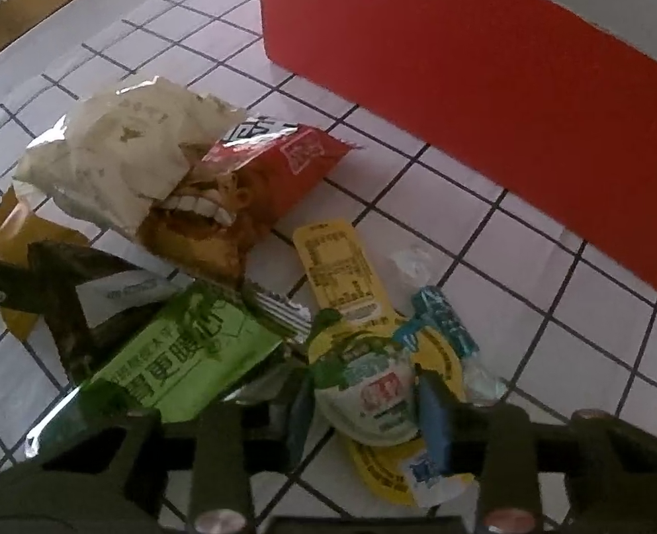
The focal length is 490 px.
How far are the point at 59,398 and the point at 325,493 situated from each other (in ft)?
0.370

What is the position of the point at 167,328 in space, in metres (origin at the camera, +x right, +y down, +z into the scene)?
(-0.059, 0.022, 0.172)

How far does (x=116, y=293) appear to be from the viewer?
0.170 meters

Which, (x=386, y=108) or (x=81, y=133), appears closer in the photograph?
(x=81, y=133)

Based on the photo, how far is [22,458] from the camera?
0.530ft

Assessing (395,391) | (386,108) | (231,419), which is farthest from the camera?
(386,108)

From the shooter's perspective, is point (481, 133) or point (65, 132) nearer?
point (65, 132)

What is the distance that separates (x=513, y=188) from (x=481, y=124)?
3.8 cm

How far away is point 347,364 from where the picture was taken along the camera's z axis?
14.5cm

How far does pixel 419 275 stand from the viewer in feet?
0.672

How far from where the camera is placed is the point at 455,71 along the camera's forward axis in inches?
7.66

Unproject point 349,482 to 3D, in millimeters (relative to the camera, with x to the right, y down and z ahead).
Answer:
(6, 75, 161)

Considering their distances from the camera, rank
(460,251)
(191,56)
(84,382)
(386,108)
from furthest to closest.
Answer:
(191,56)
(386,108)
(460,251)
(84,382)

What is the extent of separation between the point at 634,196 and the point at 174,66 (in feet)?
0.882

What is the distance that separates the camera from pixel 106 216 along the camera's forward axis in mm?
147

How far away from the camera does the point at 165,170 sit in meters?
0.166

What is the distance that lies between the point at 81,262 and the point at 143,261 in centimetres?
4.7

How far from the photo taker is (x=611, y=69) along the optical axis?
0.139 metres

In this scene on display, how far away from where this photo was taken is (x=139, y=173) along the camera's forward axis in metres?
0.156

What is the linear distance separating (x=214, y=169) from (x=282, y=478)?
11.4cm

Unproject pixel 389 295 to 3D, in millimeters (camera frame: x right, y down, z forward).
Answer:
(25, 12, 200)

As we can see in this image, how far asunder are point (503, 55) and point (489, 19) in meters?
0.016

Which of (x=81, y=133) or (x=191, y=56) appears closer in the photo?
(x=81, y=133)
